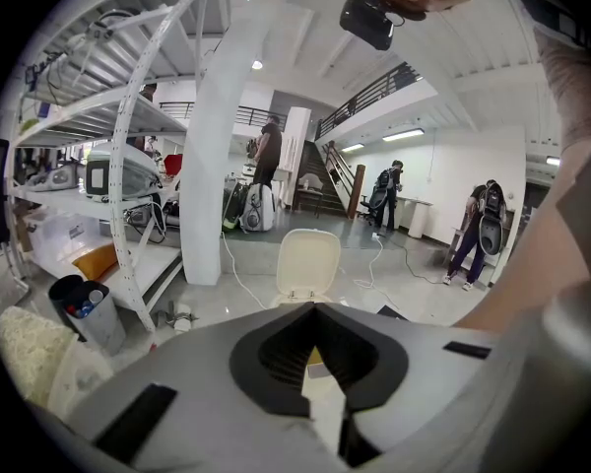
Estimate how far the spot at pixel <197, 305> lies from the spot at pixel <366, 214> in the physical scene. Round it. 3.7 metres.
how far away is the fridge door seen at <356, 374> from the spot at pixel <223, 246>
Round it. The camera can't see the fridge door from here.
Give a pixel on the dark staircase, and its distance along the optical axis in m. <312, 160>, 4.3 metres
